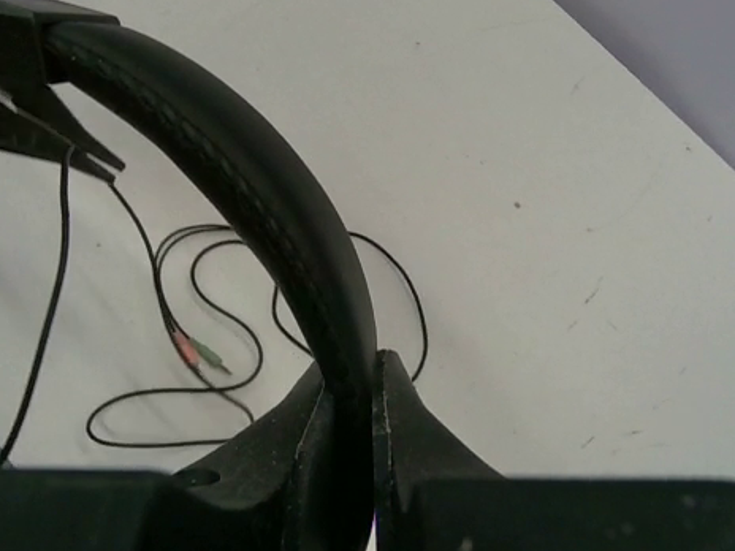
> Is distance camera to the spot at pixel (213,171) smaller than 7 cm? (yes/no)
No.
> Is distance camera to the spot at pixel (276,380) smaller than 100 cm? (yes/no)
Yes.
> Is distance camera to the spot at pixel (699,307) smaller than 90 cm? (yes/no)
Yes.
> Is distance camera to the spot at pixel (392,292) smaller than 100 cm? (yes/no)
Yes.
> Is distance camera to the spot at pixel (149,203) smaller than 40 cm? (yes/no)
No.
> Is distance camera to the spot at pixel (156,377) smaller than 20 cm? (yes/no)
No.
